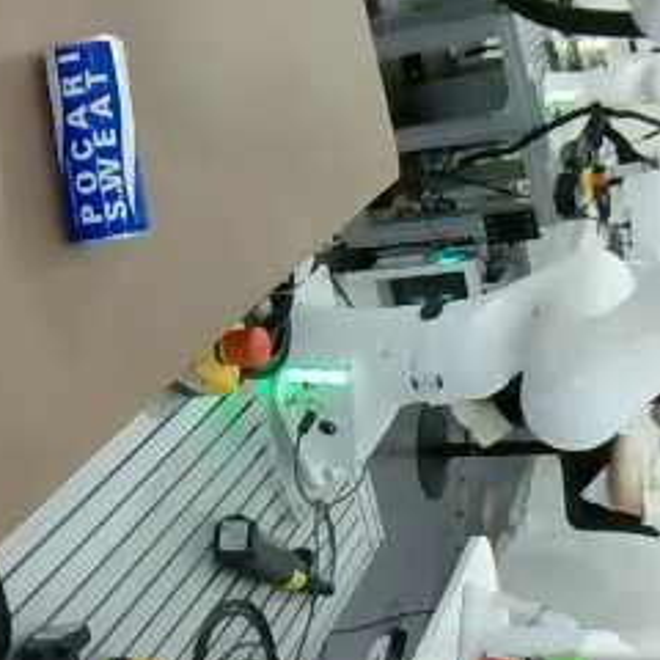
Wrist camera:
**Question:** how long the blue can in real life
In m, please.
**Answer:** 0.133

